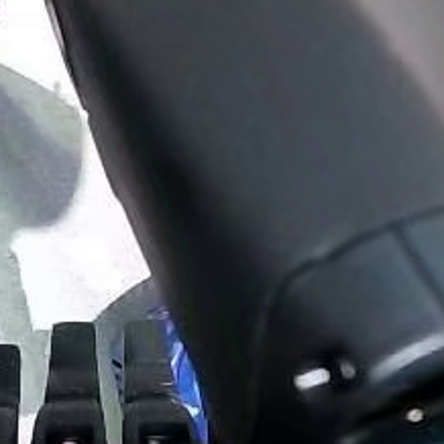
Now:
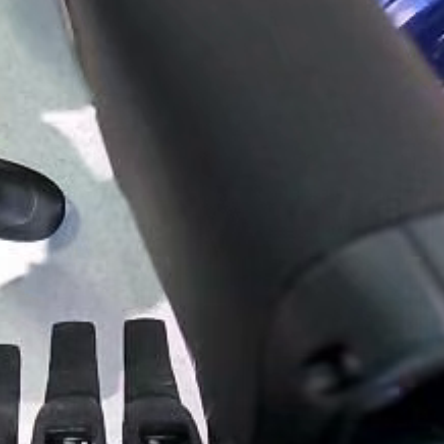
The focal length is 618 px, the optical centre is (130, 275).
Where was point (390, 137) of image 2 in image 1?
on the gripper
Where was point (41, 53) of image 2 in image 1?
out of view
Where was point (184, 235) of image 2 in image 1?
on the gripper
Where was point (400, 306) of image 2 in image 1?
on the gripper
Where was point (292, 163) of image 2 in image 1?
on the gripper
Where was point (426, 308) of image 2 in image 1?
on the gripper
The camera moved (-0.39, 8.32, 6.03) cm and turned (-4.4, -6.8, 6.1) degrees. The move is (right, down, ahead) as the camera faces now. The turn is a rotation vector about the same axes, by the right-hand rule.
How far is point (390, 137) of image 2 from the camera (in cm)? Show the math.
In image 1: it moves with the camera, so can't triangulate
Depth ≈ 6.1 cm
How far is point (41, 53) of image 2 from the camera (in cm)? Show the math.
In image 1: out of view, so can't triangulate
Depth ≈ 56.2 cm
